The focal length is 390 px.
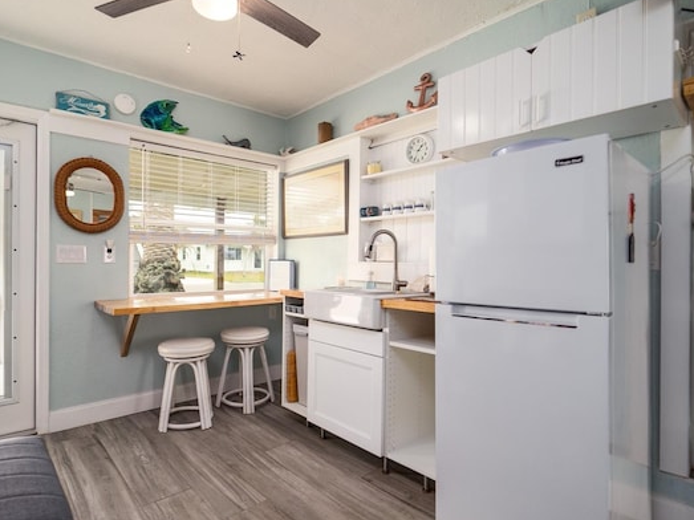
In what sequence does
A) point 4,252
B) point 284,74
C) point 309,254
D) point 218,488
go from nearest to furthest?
point 218,488, point 4,252, point 284,74, point 309,254

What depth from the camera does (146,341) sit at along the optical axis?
302cm

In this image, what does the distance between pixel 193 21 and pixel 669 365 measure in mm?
3081

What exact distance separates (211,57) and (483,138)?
2003mm

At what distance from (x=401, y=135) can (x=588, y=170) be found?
1759 millimetres

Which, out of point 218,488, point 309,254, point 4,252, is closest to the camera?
point 218,488

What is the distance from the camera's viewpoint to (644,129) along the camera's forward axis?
183cm

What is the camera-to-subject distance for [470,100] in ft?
6.76

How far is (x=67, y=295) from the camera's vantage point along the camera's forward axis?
8.66 ft

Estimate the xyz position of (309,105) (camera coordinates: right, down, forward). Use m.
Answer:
(-0.36, -1.46, 3.68)

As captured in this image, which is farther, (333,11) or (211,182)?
(211,182)

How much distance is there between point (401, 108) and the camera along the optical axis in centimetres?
295

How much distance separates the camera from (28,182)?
2528 millimetres

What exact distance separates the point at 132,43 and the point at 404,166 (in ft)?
6.69

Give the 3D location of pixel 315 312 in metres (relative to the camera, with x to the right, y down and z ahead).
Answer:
(-0.21, 0.34, 2.51)

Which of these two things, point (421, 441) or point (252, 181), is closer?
point (421, 441)

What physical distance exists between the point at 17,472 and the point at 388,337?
1.61 meters

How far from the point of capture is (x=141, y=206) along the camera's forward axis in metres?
3.05

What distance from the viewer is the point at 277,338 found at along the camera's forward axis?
12.6ft

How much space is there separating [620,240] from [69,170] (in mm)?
3170

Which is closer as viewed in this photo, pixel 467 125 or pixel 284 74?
pixel 467 125

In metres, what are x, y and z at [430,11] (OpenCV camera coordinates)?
(0.48, -1.46, 2.33)

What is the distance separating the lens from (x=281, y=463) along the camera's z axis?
7.30 feet
